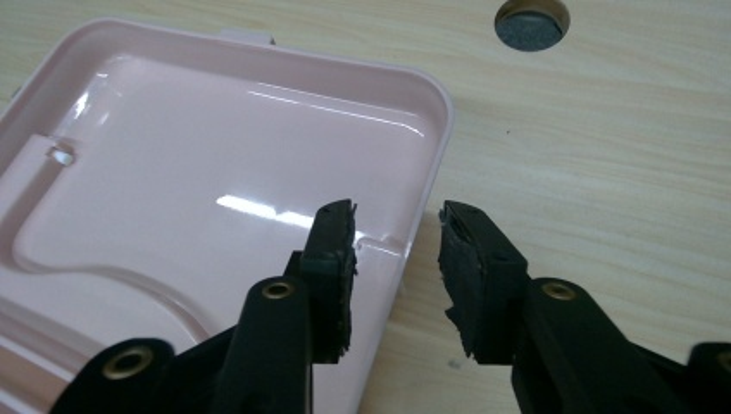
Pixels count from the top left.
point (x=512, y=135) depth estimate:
24.7 cm
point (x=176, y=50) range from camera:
20.6 cm
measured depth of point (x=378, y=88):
18.0 cm
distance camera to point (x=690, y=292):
20.5 cm
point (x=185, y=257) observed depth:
18.2 cm
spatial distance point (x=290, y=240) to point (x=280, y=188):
2.8 cm
